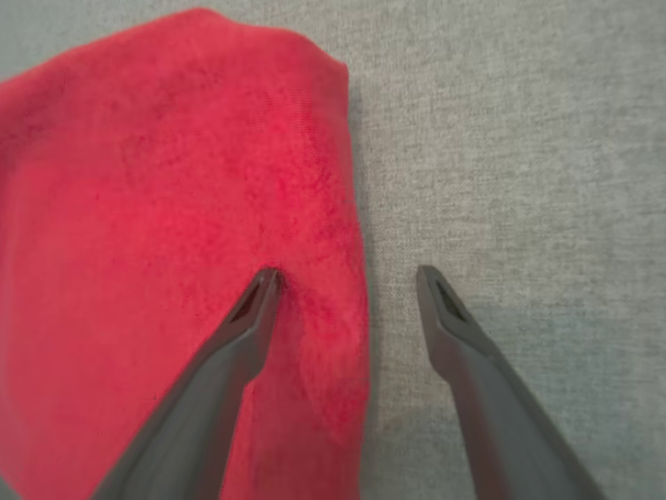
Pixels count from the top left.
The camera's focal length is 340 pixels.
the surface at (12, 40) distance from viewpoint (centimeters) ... 21.1
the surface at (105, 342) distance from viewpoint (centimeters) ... 13.8
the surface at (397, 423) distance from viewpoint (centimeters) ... 10.8
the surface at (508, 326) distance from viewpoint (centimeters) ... 9.7
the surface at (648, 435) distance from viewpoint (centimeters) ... 8.6
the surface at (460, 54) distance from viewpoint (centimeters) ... 10.5
